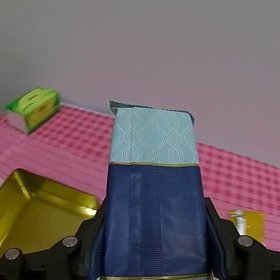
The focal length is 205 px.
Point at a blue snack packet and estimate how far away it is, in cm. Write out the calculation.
Position in the image: (155, 206)
Endpoints: (105, 203), (203, 194)
Apparent size = √((203 − 105)² + (203 − 194)²) = 98 px
Physical size ≈ 5.0 cm
Distance from the camera = focal length × physical size / apparent size = 205 × 5.0 / 98 = 10.5 cm
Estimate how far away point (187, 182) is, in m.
0.108
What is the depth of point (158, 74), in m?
0.436
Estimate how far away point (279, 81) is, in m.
0.356
